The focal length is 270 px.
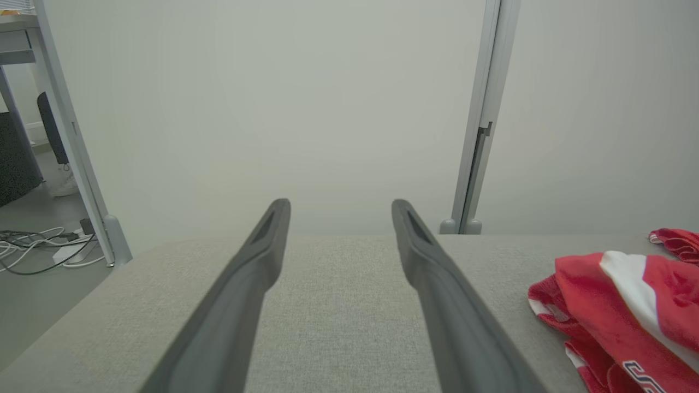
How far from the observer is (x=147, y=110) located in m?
0.628

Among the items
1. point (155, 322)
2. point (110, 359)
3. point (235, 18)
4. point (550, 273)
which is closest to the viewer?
point (110, 359)

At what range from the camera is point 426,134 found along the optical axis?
2.093 feet

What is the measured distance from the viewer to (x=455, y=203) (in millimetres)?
707

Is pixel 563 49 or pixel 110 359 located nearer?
pixel 110 359

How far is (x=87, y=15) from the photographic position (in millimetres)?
547

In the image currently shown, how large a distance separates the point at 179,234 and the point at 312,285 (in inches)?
24.68

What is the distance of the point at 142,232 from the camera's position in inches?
30.26

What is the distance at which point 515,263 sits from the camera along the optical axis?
35.6 cm

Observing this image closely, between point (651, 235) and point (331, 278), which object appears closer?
point (331, 278)

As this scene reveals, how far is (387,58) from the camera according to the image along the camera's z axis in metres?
0.575

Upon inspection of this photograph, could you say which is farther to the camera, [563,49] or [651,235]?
[563,49]

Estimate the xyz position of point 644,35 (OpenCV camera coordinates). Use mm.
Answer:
(642, -340, 541)

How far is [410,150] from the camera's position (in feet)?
2.144

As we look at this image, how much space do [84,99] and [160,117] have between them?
0.643 feet

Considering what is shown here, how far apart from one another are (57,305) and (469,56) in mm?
1352

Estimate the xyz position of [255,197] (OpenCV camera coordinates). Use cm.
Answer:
(-25.2, 2.1, 71.2)

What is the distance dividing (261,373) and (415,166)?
1.801 ft

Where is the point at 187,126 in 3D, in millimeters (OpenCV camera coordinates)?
(-396, -154, 642)

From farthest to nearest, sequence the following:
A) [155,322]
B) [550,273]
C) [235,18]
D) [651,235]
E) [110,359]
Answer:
[235,18], [651,235], [550,273], [155,322], [110,359]

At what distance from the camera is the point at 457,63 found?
576mm

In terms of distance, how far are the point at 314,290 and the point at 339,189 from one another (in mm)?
402

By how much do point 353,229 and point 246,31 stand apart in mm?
535
